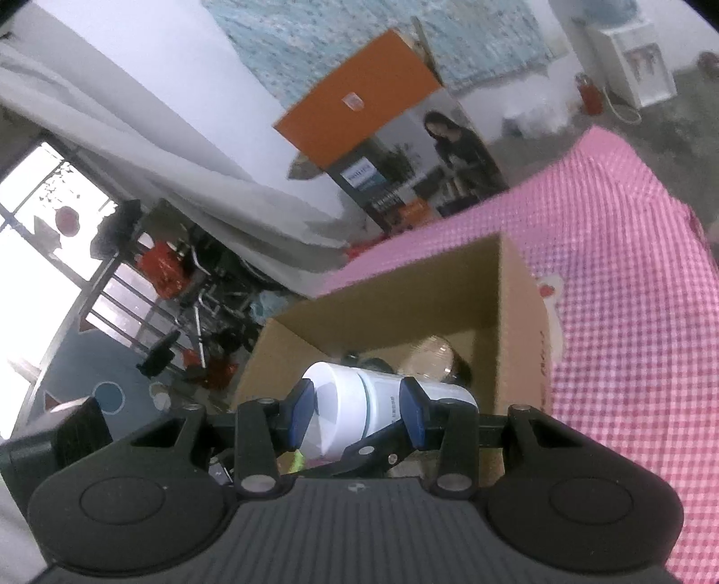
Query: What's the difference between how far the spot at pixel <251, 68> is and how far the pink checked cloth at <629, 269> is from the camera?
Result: Around 105.0cm, I think.
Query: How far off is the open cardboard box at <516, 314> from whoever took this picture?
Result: The camera is 19.5cm from the open cardboard box at <516, 314>.
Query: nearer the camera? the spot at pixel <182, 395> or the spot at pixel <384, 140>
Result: The spot at pixel <384, 140>, I think.
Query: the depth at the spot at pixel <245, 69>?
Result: The spot at pixel <245, 69> sits about 126.1cm away.
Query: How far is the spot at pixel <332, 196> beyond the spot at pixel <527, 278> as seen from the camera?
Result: Something like 125.5cm.
